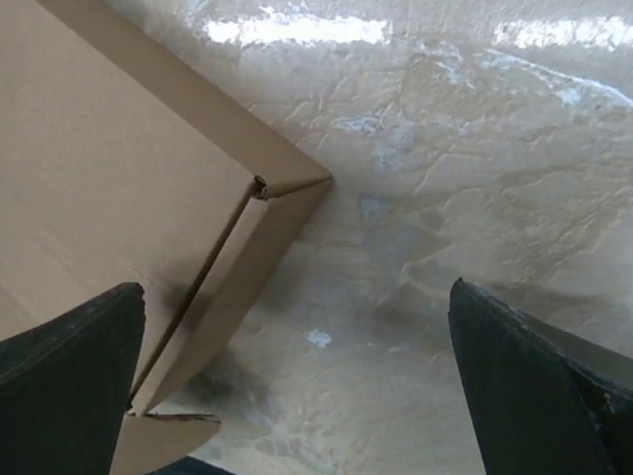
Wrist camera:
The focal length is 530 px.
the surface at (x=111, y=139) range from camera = 153 millimeters
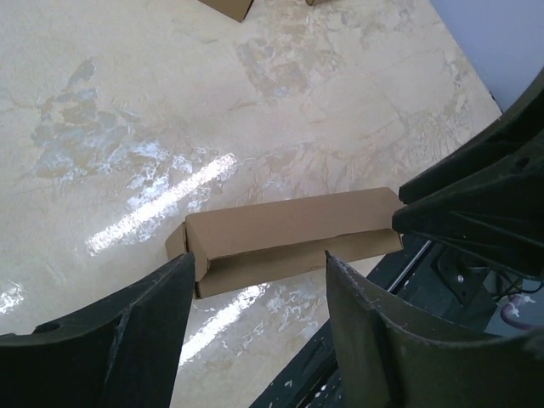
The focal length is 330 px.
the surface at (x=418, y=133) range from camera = 464 millimeters
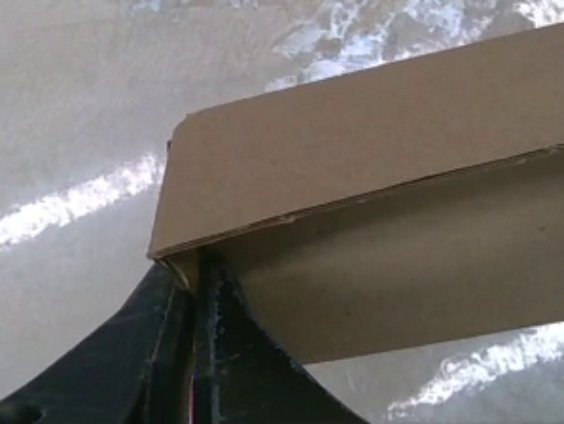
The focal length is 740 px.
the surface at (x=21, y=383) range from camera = 251 millimeters
